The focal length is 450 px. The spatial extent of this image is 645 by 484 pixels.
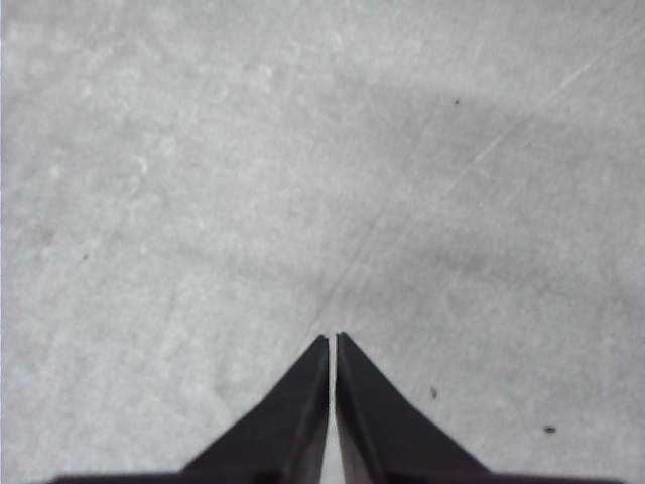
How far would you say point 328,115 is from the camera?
0.253m

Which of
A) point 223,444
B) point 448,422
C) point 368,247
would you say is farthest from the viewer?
point 368,247

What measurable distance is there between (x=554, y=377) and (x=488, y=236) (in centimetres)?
7.2

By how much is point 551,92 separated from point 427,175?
8.0cm

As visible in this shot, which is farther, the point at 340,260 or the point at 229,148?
the point at 229,148

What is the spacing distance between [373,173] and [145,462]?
0.599 ft

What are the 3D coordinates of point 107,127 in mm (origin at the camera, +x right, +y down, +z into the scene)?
(-129, -65, 265)

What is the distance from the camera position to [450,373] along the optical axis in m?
0.217

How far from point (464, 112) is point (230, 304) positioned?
160 mm

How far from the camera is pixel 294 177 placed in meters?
0.247

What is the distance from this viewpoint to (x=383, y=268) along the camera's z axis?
23.1 cm

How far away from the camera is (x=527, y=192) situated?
0.233 metres

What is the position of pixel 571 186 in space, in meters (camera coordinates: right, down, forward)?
(0.121, -0.028, 0.231)

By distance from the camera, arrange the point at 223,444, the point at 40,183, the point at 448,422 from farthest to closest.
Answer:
1. the point at 40,183
2. the point at 448,422
3. the point at 223,444

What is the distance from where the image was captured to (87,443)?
0.740 ft

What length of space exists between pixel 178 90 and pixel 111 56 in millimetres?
50

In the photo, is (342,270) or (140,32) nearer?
(342,270)

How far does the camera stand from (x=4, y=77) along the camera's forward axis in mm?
279

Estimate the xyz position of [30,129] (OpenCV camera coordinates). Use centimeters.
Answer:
(-17.7, -6.5, 26.9)

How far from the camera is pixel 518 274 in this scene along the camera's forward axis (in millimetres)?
224

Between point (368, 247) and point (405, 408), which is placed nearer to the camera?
point (405, 408)

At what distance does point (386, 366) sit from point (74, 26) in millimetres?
275

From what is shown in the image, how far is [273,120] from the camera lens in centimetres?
25.5
